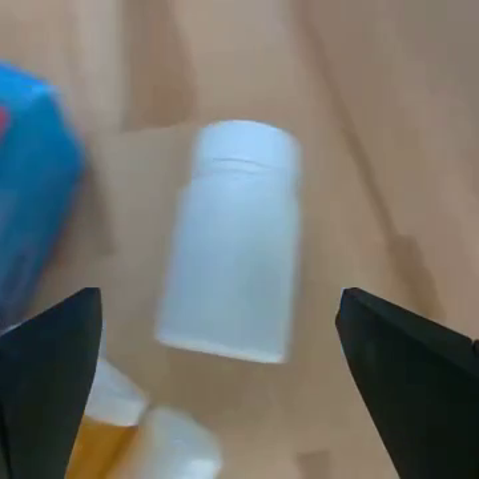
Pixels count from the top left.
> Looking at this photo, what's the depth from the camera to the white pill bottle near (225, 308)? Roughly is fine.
It's roughly 5 inches from the lens.
